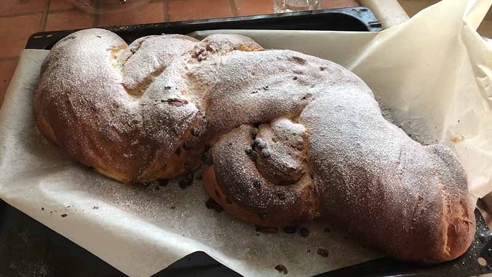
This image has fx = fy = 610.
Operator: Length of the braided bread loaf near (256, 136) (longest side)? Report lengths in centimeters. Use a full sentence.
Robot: The object referred to as the braided bread loaf near (256, 136) is roughly 40.8 centimeters long.
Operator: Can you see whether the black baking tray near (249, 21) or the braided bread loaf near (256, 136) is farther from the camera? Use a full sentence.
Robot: In this photo, of the black baking tray near (249, 21) and the braided bread loaf near (256, 136), the more distant one is the black baking tray.
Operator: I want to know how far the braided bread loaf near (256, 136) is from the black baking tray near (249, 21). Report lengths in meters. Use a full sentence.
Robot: The black baking tray near (249, 21) lies at a distance from the braided bread loaf near (256, 136) of about 0.206 meters.
